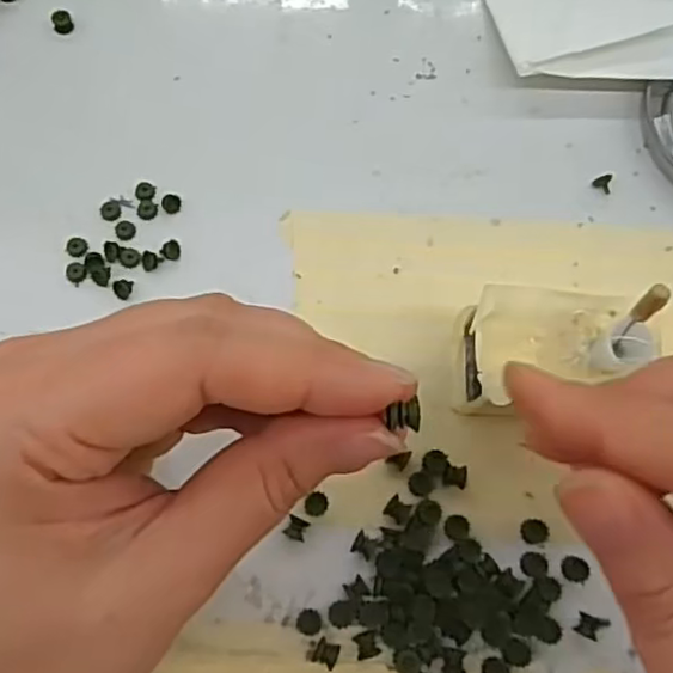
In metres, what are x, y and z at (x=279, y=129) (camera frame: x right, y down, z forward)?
(-0.022, -0.079, 0.282)

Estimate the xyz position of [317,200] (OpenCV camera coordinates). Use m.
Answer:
(-0.007, -0.050, 0.276)

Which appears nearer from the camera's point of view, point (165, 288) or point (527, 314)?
point (527, 314)

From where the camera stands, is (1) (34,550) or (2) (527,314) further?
(2) (527,314)

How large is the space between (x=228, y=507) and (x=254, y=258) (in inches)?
4.86

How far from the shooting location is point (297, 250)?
271mm

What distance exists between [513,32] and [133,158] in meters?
0.154

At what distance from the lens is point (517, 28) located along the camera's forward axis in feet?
0.944

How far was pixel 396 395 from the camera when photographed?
0.526ft

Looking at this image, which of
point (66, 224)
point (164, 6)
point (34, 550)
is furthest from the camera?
point (164, 6)

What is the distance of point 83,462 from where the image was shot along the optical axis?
0.472ft

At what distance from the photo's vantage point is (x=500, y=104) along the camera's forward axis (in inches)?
11.48

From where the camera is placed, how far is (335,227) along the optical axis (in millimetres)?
274

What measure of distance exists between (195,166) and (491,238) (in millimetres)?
112

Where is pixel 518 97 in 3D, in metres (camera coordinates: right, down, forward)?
(0.071, -0.094, 0.292)

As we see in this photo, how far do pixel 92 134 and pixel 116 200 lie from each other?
0.029 metres

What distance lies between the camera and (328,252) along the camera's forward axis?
0.891 ft

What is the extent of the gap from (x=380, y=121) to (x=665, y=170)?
0.110 m

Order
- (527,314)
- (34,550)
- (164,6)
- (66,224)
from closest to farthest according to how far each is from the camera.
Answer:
(34,550) < (527,314) < (66,224) < (164,6)

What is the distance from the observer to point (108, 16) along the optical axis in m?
0.287

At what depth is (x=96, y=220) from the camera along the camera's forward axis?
26.5cm

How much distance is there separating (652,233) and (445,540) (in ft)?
0.443

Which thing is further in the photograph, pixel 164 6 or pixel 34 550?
pixel 164 6
